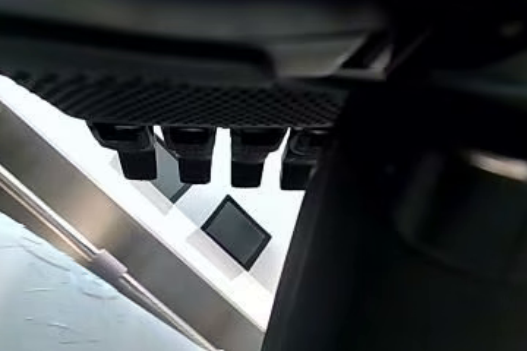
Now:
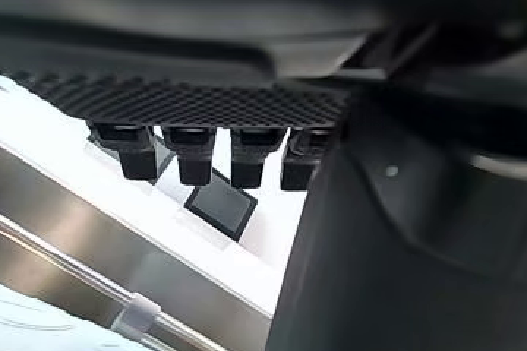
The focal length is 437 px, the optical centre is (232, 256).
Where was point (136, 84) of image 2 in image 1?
on the gripper
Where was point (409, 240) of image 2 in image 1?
on the gripper
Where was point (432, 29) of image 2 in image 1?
on the gripper
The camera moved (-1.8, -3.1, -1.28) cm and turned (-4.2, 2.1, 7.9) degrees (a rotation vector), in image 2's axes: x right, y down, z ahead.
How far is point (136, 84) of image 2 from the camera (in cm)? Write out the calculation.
In image 1: it moves with the camera, so can't triangulate
Depth ≈ 7.0 cm
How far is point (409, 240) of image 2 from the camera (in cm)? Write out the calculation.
In image 1: it moves with the camera, so can't triangulate
Depth ≈ 4.8 cm
